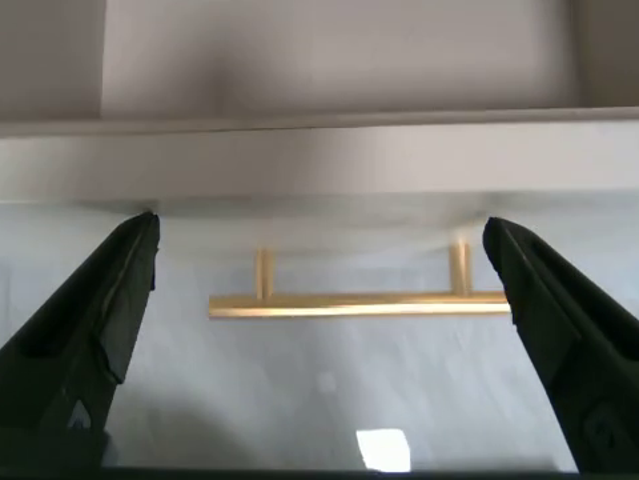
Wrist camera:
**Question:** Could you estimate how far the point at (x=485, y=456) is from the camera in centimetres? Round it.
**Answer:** about 67 cm

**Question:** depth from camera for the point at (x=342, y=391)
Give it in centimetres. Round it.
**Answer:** about 67 cm

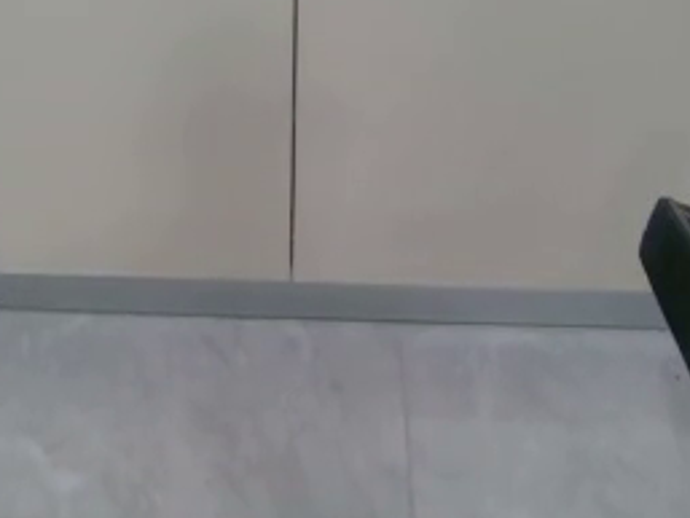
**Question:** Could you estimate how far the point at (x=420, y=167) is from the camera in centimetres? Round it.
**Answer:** about 85 cm

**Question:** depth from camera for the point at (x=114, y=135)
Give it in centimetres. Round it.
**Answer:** about 81 cm

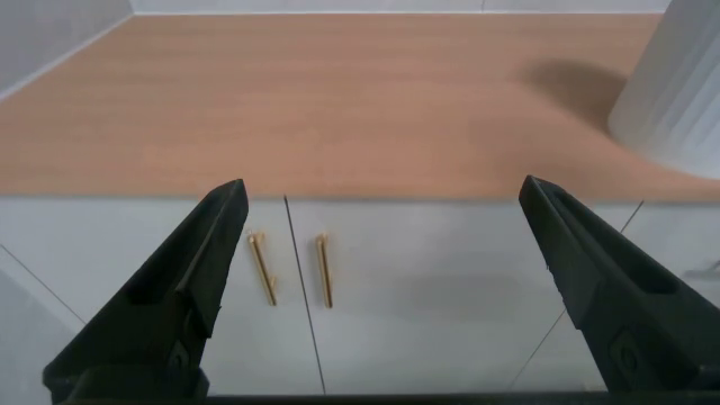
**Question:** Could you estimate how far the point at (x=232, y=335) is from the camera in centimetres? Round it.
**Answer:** about 71 cm

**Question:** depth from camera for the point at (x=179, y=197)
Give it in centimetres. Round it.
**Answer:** about 40 cm

